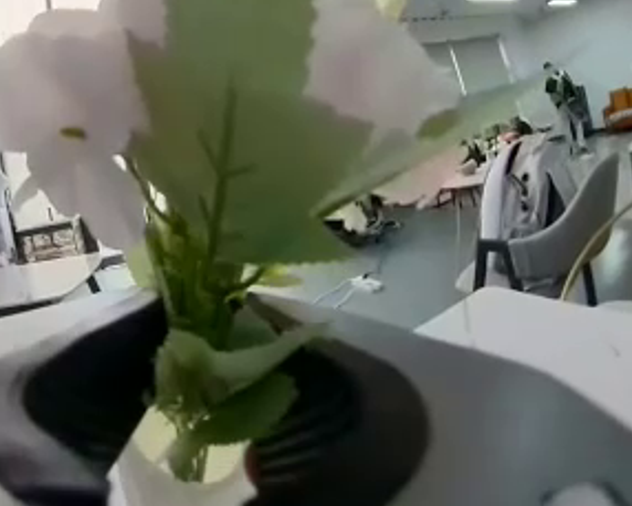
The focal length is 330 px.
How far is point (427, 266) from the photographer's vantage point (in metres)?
2.642

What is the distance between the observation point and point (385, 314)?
209.6 centimetres

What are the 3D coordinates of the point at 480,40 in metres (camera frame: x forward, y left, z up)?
(5.345, -3.272, 3.478)

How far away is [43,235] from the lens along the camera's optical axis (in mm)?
3172

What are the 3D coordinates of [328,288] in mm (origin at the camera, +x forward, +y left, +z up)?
(2595, -88, -254)

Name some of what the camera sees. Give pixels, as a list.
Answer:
- stems [191, 385]

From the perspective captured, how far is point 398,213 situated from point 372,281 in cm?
213.1

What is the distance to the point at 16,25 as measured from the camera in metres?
2.347

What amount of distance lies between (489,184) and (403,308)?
1.138 m

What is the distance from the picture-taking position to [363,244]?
3405mm

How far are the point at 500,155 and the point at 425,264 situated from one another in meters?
1.659

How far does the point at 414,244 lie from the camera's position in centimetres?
320.7

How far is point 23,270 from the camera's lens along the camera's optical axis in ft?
3.950

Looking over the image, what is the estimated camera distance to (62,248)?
3.323 m
